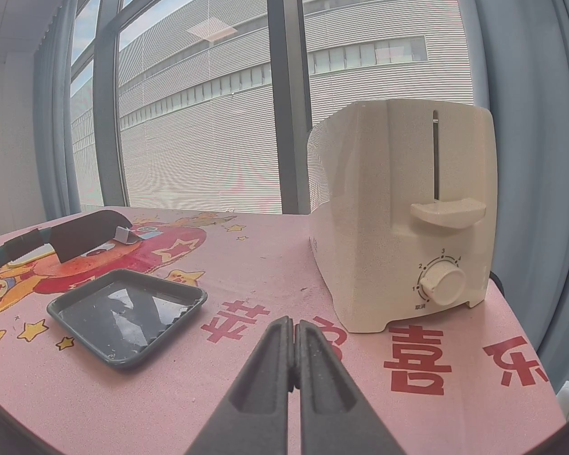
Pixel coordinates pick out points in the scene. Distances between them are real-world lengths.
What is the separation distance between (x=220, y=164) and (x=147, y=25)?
3.560 ft

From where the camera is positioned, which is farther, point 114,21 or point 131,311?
point 114,21

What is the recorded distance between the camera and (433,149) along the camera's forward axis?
129 mm

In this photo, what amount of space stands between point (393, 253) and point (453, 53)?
818mm

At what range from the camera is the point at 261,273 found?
0.897ft

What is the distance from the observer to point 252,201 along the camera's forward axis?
102.2 centimetres

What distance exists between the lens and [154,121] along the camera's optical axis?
1172 millimetres

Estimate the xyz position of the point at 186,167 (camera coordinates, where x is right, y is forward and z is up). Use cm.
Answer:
(-51.8, 115.2, 30.6)

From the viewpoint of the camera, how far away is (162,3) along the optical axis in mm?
900

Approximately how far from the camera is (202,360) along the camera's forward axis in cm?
15.0

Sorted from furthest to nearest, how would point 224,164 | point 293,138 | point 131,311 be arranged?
point 224,164 → point 293,138 → point 131,311

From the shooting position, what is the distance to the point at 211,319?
0.641 feet

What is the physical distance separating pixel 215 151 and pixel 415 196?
1.041 meters

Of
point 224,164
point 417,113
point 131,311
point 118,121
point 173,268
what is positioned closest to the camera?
point 417,113

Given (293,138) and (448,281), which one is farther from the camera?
(293,138)

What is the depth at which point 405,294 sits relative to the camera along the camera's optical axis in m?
0.150

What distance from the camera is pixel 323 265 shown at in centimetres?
22.8

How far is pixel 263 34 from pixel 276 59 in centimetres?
21.4

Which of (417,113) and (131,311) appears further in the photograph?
(131,311)

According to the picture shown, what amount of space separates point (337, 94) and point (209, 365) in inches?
33.21

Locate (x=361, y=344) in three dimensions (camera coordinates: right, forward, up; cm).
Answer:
(5.4, 15.4, -8.4)

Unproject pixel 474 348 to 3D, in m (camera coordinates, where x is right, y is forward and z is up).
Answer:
(0.128, 0.124, -0.088)

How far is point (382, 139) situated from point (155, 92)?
145.2 centimetres
